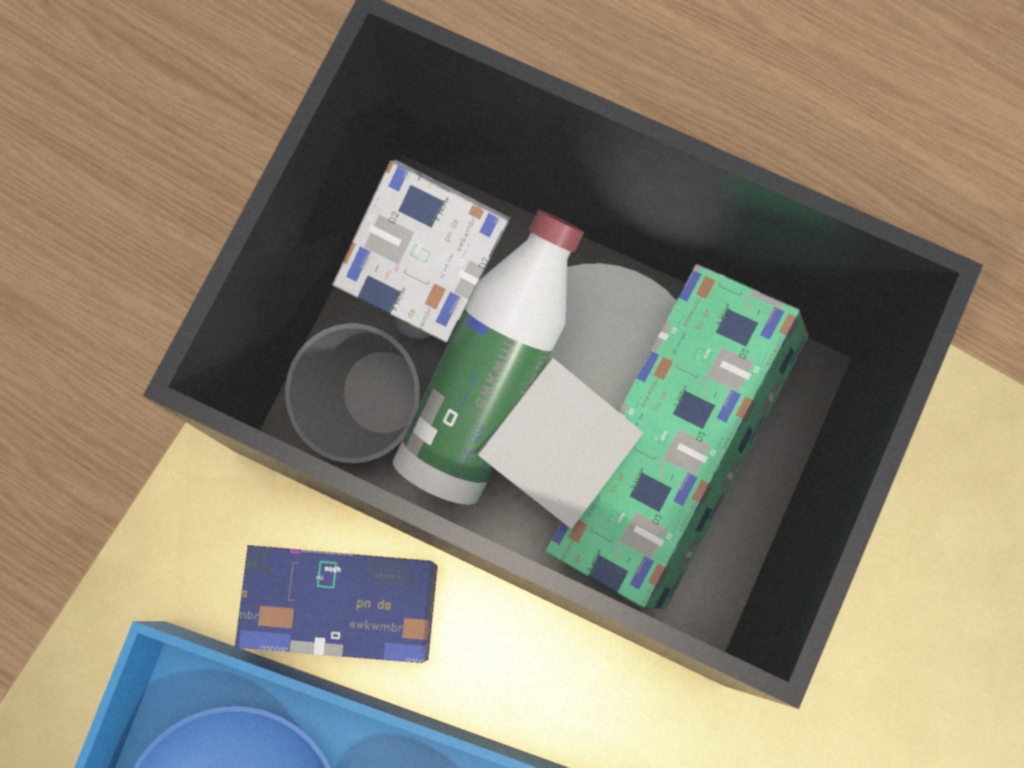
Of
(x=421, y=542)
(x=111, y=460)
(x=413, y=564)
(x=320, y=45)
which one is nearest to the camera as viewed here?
(x=413, y=564)

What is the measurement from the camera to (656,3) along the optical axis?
1716mm

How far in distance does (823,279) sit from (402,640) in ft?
1.143

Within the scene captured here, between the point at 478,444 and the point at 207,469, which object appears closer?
the point at 478,444

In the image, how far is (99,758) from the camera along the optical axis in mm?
783

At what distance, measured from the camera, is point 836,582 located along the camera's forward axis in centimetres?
63.5

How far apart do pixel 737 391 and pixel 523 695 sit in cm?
26.4

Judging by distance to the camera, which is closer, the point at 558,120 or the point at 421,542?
the point at 558,120

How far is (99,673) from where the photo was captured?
841 mm

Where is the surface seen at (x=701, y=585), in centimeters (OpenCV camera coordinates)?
(13.1, 14.0, 84.9)

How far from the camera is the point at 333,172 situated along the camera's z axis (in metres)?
0.767

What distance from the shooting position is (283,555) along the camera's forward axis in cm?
78.5

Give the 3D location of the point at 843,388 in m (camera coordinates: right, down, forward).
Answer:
(0.231, 0.003, 0.855)

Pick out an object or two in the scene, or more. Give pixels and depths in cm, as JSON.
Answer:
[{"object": "bottle", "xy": [489, 363], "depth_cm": 70.9}]

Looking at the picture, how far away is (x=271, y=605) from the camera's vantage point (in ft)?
2.555

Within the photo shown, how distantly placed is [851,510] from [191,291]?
1167mm

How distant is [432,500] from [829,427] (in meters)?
0.279

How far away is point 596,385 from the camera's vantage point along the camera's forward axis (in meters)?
0.853
